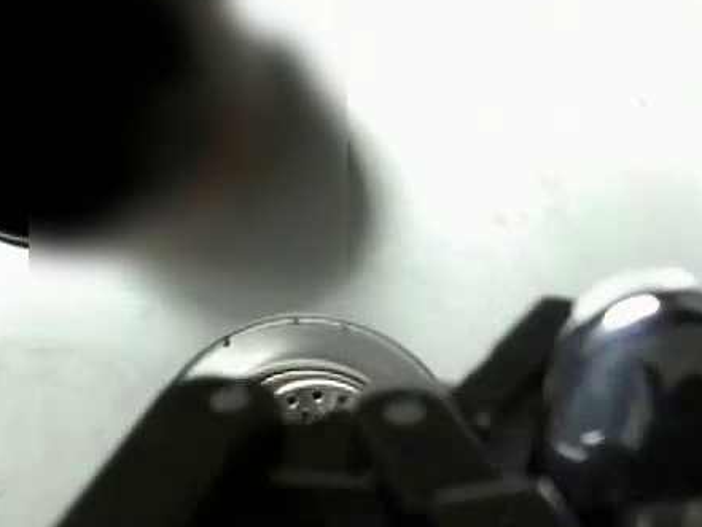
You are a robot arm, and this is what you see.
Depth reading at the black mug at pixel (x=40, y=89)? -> 32.7 centimetres.
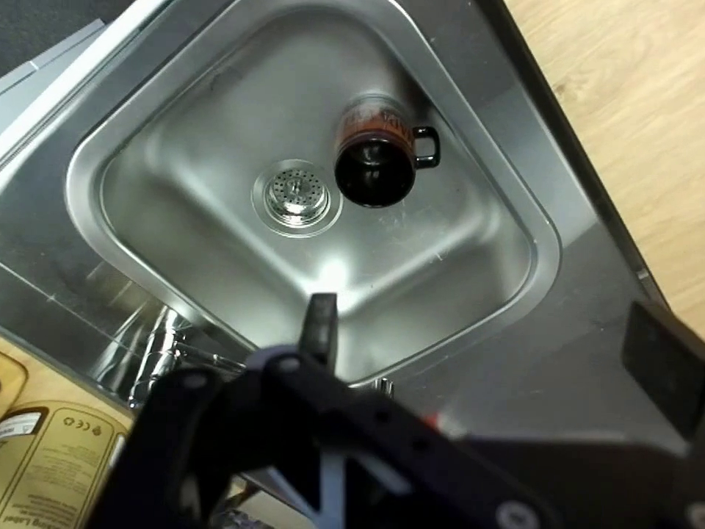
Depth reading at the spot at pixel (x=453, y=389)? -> 73.2 centimetres.
